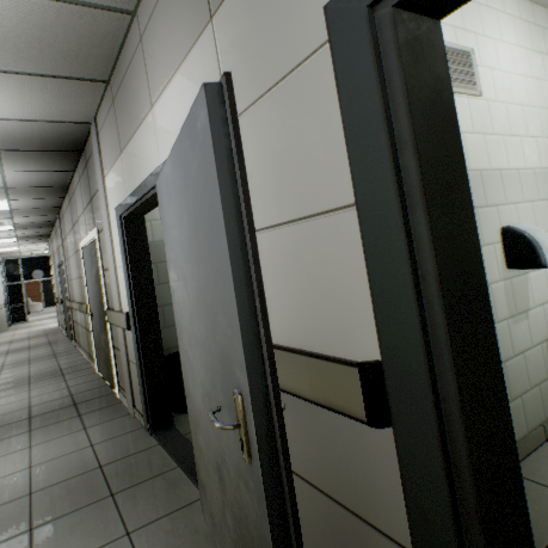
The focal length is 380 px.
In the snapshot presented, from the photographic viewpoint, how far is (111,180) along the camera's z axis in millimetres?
3752

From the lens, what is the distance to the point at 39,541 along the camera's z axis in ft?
7.74

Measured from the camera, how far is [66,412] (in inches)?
180

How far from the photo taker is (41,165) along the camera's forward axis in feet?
17.1

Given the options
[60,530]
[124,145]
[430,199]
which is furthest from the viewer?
[124,145]

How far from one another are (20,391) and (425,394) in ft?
21.7

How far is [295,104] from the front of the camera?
1.27 m

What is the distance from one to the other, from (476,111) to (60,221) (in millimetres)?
9192

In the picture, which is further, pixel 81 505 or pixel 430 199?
pixel 81 505

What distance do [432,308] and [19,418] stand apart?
527 centimetres

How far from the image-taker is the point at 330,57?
1109 millimetres

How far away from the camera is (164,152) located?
7.80 ft

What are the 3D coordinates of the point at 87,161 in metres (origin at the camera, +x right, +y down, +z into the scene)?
(-2.49, -1.50, 4.80)

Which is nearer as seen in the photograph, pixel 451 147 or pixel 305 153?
pixel 451 147

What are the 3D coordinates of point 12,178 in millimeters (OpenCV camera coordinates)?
(-4111, -1507, 5596)

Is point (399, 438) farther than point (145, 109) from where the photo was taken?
No

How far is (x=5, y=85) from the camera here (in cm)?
301

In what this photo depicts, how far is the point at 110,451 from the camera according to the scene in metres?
3.41

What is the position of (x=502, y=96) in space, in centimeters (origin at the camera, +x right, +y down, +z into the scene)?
(167, -133, 284)

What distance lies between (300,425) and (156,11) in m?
2.40

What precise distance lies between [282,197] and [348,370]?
2.11ft

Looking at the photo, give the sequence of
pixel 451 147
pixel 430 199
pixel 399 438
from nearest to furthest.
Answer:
1. pixel 430 199
2. pixel 451 147
3. pixel 399 438

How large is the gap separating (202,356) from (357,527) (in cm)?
84
